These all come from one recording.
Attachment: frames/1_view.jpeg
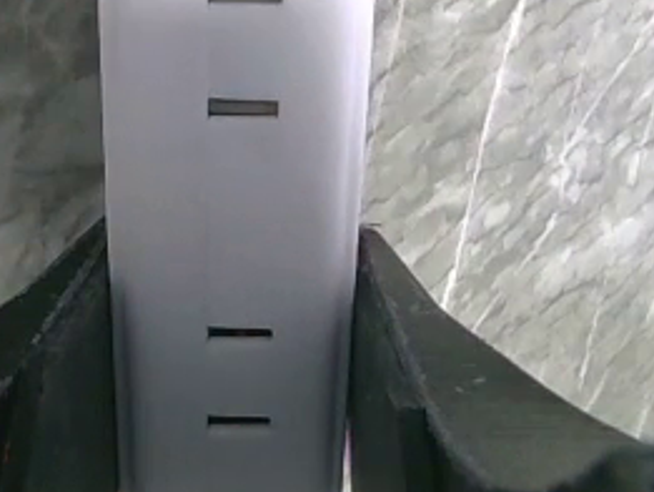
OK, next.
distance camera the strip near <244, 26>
103 millimetres
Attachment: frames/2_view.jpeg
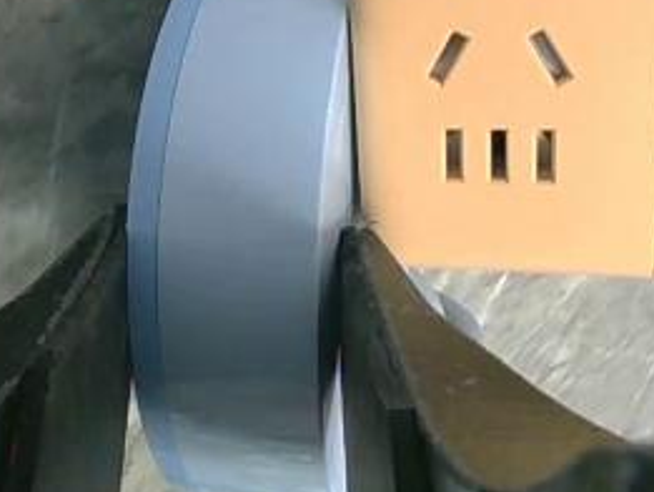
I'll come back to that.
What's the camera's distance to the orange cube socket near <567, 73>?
134 millimetres
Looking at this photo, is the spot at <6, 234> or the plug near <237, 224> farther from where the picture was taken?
the spot at <6, 234>
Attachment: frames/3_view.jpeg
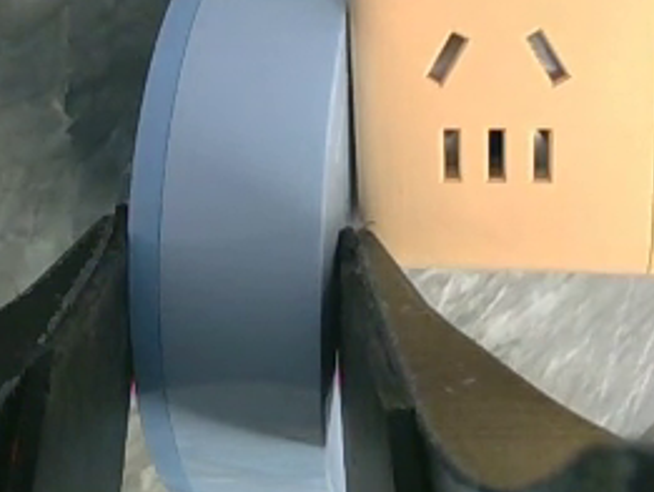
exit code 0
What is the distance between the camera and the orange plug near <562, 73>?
133 millimetres
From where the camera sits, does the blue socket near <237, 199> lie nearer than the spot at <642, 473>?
no
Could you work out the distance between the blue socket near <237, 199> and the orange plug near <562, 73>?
47 millimetres
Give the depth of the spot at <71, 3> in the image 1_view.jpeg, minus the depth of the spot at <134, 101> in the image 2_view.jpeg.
-26 millimetres
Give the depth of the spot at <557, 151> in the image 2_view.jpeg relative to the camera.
137 millimetres
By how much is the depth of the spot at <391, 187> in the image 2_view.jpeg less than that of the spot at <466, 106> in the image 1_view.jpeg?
97 millimetres
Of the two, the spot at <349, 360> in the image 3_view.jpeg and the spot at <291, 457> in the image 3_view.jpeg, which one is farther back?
the spot at <291, 457> in the image 3_view.jpeg
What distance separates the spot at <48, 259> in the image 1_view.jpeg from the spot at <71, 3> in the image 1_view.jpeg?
48 millimetres
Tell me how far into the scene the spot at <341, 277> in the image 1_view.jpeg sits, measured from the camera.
118 millimetres
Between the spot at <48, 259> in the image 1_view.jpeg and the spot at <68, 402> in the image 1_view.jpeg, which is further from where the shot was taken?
the spot at <48, 259> in the image 1_view.jpeg
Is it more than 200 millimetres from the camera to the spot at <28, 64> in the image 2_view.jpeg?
no
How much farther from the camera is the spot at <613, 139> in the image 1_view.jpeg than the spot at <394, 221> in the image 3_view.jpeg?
143 millimetres
